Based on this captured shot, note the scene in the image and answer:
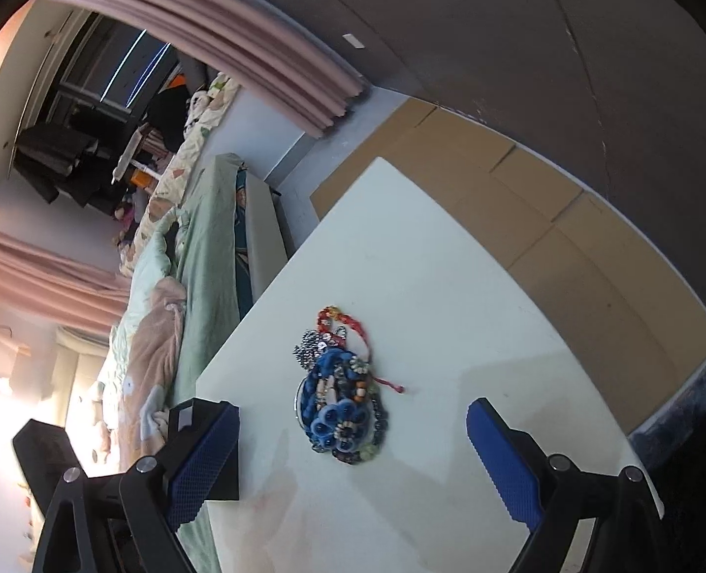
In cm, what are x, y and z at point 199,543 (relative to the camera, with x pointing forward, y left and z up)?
(29.1, 24.1, -38.8)

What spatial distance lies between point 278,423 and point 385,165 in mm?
275

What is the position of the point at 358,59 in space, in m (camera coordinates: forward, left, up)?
(1.172, -0.028, 1.119)

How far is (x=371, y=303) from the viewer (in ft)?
0.77

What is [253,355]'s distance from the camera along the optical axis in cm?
33.9

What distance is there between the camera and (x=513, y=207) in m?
0.65

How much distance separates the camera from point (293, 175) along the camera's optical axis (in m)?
1.69

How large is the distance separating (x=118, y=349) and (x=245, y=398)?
1270 mm

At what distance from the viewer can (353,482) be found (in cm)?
18.2

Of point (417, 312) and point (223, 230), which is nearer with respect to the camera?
point (417, 312)

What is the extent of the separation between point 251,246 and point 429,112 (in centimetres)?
85.0

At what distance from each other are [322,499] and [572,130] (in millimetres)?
711

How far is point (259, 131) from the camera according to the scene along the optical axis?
1.52 metres

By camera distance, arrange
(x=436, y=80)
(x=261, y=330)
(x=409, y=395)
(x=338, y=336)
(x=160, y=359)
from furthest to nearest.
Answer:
(x=436, y=80) > (x=160, y=359) > (x=261, y=330) > (x=338, y=336) > (x=409, y=395)

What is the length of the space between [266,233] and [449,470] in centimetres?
111.0

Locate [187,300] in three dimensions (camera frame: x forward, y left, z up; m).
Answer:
(0.679, 0.413, -0.027)

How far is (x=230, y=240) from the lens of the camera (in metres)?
0.90

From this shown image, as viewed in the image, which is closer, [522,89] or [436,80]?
[522,89]

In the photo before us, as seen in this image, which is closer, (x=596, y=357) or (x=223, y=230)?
(x=596, y=357)

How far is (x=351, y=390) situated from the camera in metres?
0.20

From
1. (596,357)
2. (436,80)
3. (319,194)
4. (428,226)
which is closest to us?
(428,226)

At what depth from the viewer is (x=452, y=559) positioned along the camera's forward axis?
111mm

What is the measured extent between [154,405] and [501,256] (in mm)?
819
